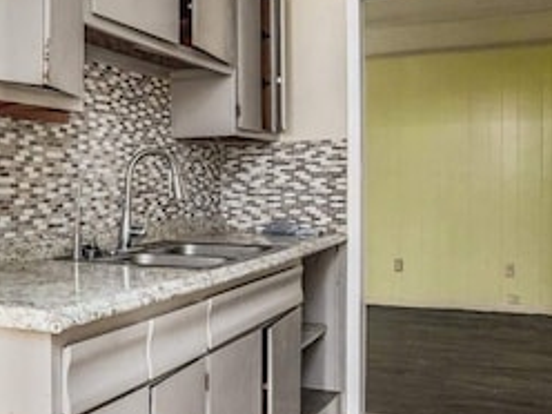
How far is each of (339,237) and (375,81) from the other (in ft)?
12.6

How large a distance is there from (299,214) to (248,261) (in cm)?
152

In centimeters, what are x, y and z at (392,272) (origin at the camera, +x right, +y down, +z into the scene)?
(100, 58, 713)

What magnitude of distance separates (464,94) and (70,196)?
5.09 meters

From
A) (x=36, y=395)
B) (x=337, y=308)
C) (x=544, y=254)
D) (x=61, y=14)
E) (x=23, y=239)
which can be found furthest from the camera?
(x=544, y=254)

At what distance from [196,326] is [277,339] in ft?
2.25

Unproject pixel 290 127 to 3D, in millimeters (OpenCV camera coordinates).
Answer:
(55, -399, 3790)

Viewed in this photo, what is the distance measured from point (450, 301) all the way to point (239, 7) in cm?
446

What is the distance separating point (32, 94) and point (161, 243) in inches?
52.1

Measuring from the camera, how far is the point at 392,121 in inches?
279

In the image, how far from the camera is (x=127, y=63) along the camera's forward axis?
2.87 meters

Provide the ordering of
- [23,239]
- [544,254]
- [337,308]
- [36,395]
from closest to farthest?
[36,395] < [23,239] < [337,308] < [544,254]

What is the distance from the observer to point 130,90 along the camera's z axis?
2.92 meters

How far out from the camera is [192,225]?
11.6 feet

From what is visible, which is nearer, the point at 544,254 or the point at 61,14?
the point at 61,14

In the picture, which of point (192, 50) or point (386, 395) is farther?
point (386, 395)

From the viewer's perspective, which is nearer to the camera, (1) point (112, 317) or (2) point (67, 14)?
(1) point (112, 317)

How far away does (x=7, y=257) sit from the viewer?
2084 mm

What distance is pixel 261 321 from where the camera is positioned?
2478 millimetres

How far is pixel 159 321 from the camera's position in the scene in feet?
5.82

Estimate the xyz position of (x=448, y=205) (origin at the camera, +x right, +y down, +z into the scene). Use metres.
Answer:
(1.44, -0.02, 6.96)

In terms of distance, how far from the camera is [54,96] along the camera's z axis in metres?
1.84

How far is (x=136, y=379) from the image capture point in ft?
5.50
